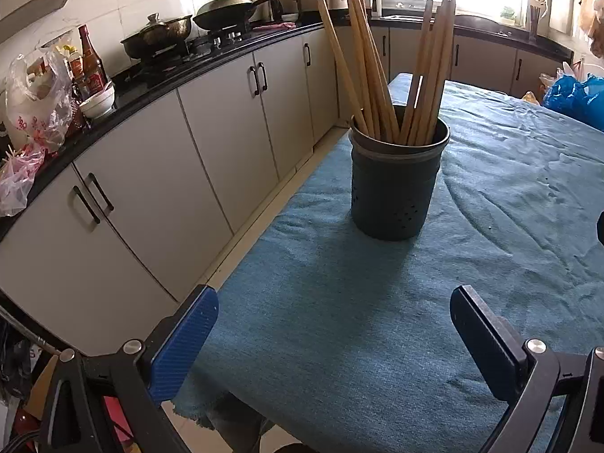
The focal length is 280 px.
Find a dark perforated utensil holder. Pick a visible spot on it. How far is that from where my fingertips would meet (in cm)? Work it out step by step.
Where the fingertips would meet: pixel (334, 278), depth ≈ 13.1 cm
Dark perforated utensil holder: pixel (393, 177), depth ≈ 20.1 cm
Ahead = object depth − fingertip depth = 20.1 − 13.1 = 7.0 cm
Right of the fingertips ≈ 4.4 cm
Down from the fingertips ≈ -5.7 cm
Distance = √(ahead² + right² + down²) = √(7.0² + 4.4² + (-5.7)²) = 10.0 cm
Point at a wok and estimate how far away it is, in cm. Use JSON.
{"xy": [159, 34], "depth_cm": 68.0}
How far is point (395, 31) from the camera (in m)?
1.306
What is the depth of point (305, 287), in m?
0.218
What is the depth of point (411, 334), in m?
0.181
